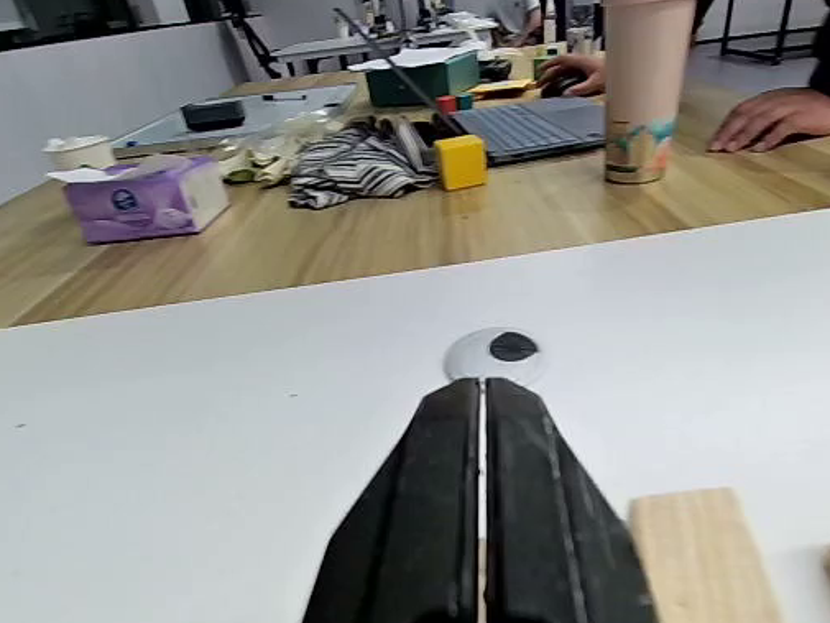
After mirroring the image horizontally, which of the two has the larger x coordinate, the cup or the yellow block at 461,156?
The yellow block.
Printing this photo line by line beginning at the top, would the cup start printing earlier than the yellow block at 461,156?
Yes.
If the camera were centred on the cup and should pan to centre the yellow block at 461,156, which pan direction would be an error, right or left?
Right.
